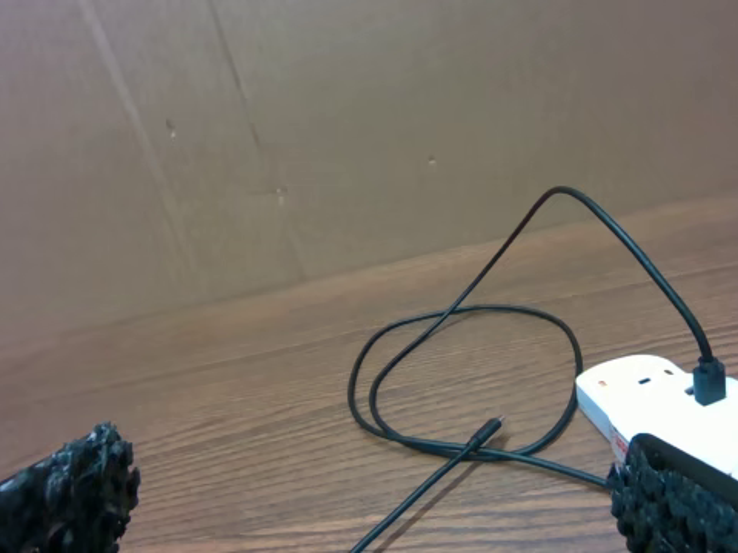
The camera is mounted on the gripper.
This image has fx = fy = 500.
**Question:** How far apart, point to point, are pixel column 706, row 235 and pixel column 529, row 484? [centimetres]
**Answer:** 35

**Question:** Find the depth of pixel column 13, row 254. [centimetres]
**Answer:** 68

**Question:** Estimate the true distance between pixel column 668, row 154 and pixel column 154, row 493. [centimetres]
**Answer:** 62

